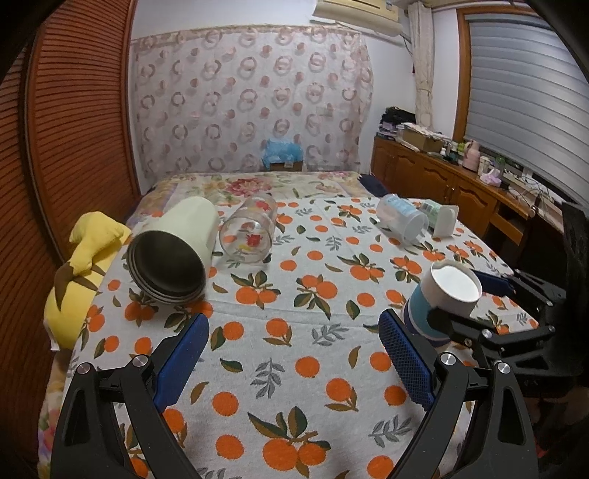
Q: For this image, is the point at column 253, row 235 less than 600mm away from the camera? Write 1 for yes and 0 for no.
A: 1
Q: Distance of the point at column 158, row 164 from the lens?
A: Depth: 1866mm.
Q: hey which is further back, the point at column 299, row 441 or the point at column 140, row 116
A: The point at column 140, row 116, by depth.
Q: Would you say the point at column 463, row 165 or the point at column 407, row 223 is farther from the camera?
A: It would be the point at column 463, row 165.
